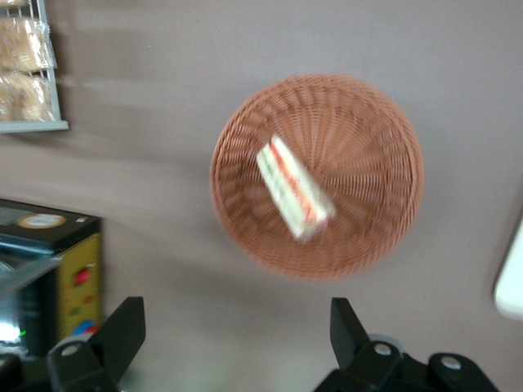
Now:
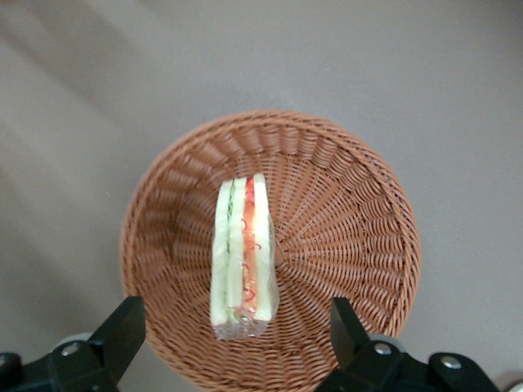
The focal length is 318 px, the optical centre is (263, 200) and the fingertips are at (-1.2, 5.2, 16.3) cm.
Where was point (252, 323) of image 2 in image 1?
[317, 225]
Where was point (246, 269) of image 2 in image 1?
[297, 197]
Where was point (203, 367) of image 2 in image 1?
[299, 266]
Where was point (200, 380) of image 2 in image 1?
[302, 274]
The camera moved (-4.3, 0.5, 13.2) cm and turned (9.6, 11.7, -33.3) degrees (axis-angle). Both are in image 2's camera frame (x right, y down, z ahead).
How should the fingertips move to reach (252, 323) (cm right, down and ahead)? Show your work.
Same point in image 1: (317, 225)
Lens distortion: small
Corrected for the turn = (317, 225) rotated by (-9.6, -11.7, 33.3) degrees = (217, 284)
Parallax in y = 284 - 323 = -39 px
Pixels from centre = 284 - 200 = 84 px
Depth = (focal length * move down - pixels from centre * move ahead) / parallax = (318 * 0.5 - 84 * 13.2) / (-39) = (159 - 1108.8) / (-39) = -949.8 / (-39) = 24.4 cm
Right of the camera ~ -0.9 cm
Down from the camera ~ 9.6 cm
Offset = (right, down, depth) - fingertips = (-0.9, 9.6, 24.4) - (-1.2, 5.2, 16.3) = (0.3, 4.4, 8.1) cm
If I closed now, would that point be between the fingertips? no
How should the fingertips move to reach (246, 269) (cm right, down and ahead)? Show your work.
Same point in image 1: (297, 197)
Lens distortion: small
Corrected for the turn = (297, 197) rotated by (-9.6, -11.7, 33.3) degrees = (216, 249)
Parallax in x = 216 - 246 = -30 px
Pixels from centre = 216 - 263 = -47 px
Depth = (focal length * move right - pixels from centre * move ahead) / parallax = (318 * (-4.3) - (-47) * 13.2) / (-30) = (-1367.4 - (-620.4)) / (-30) = -747 / (-30) = 24.9 cm
Right of the camera = (x - centre x) * depth / focal length = (246 - 263) * 24.9 / 318 = -1.3 cm
Down from the camera = (y - centre y) * depth / focal length = (269 - 200) * 24.9 / 318 = 5.4 cm
Offset = (right, down, depth) - fingertips = (-1.3, 5.4, 24.9) - (-1.2, 5.2, 16.3) = (-0.1, 0.2, 8.6) cm
If I closed now, would that point be between the fingertips? no
